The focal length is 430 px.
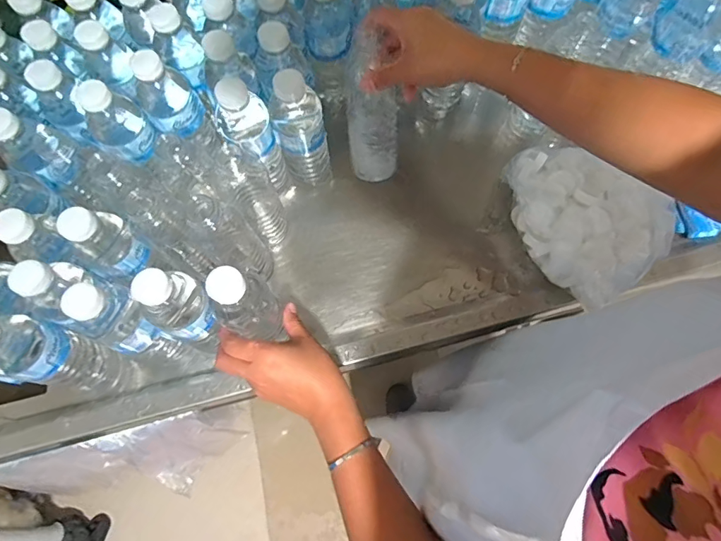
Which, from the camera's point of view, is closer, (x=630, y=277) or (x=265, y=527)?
(x=630, y=277)

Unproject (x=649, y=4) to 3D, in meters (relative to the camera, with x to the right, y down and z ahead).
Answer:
(0.303, -0.279, 0.451)

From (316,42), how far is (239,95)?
6.01 inches

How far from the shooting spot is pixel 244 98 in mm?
435

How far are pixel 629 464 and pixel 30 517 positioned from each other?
1.417 meters

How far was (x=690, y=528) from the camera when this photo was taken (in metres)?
0.169

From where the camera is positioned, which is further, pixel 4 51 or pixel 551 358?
pixel 4 51

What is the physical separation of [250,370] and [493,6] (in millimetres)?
517

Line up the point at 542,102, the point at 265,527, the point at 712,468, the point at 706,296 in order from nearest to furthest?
1. the point at 712,468
2. the point at 706,296
3. the point at 542,102
4. the point at 265,527

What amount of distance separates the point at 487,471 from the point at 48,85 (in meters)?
0.535

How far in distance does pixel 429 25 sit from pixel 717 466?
40.0 centimetres

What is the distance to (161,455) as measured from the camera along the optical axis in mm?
817

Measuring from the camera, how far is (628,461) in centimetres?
20.7

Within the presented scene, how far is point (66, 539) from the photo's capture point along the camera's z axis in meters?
1.151

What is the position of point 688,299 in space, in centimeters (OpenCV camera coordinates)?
(20.6, 1.8, 27.0)

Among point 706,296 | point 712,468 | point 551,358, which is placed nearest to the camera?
point 712,468

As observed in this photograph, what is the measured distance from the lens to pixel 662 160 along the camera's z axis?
36.2 cm

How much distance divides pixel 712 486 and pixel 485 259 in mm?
388

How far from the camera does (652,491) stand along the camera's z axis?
7.45 inches

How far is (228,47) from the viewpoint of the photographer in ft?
1.488

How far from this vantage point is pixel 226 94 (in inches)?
16.83

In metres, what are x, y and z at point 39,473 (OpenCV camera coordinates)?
(-0.629, 0.398, 0.844)

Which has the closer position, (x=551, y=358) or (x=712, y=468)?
(x=712, y=468)
